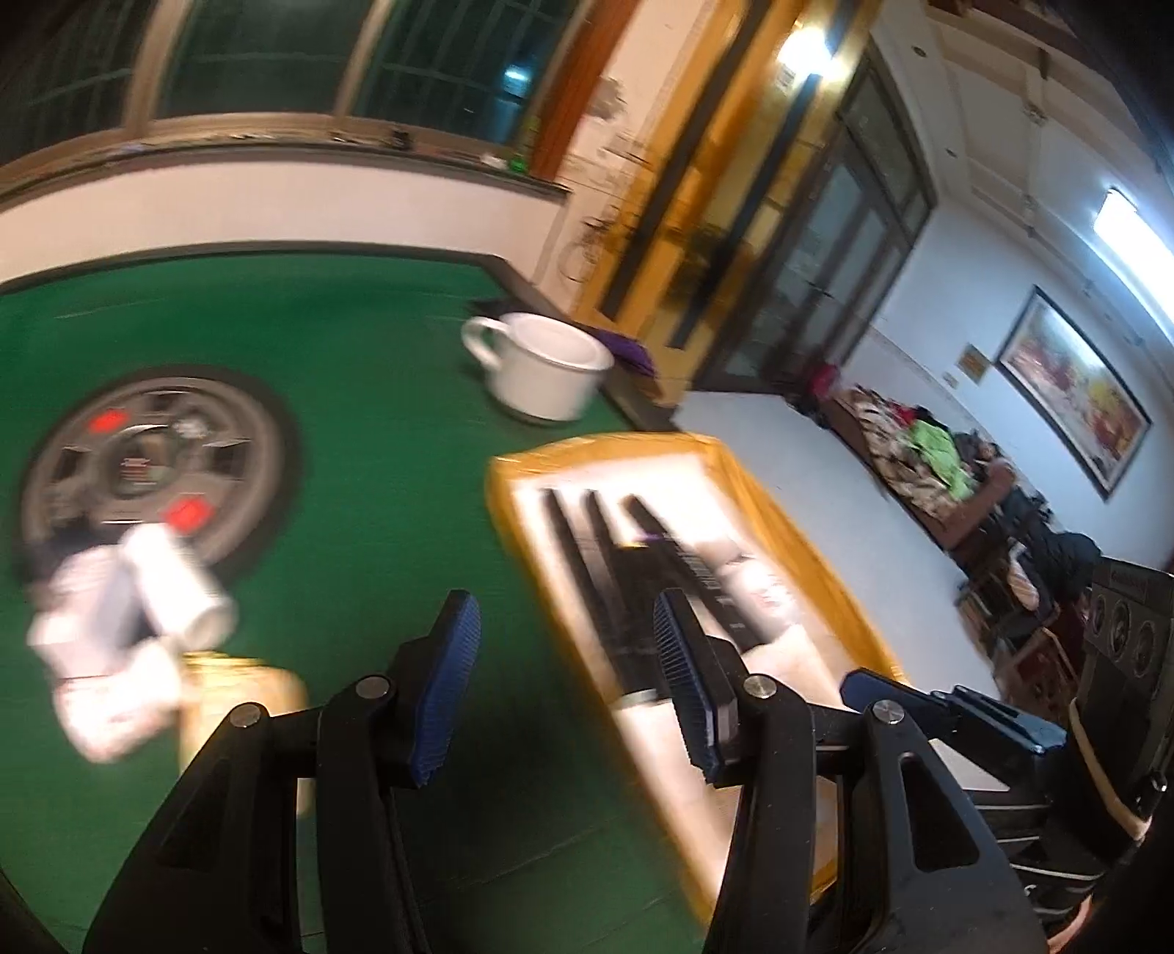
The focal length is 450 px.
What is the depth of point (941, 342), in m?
2.885
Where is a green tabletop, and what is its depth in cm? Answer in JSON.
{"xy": [367, 381], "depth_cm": 32.5}
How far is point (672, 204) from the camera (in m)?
1.285
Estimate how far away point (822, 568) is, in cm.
26.9
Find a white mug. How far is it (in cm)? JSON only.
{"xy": [539, 364], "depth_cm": 31.6}
